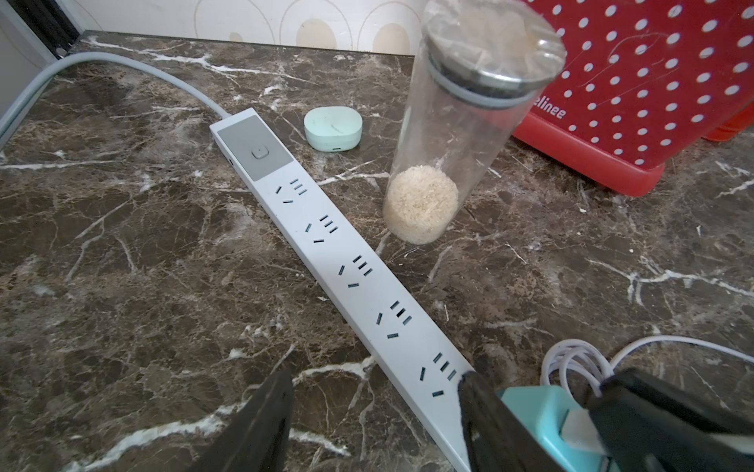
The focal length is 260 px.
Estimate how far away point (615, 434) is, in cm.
8.5
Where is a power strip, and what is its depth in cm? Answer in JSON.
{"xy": [417, 356], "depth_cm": 17.4}
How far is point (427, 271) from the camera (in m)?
0.23
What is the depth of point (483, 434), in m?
0.08
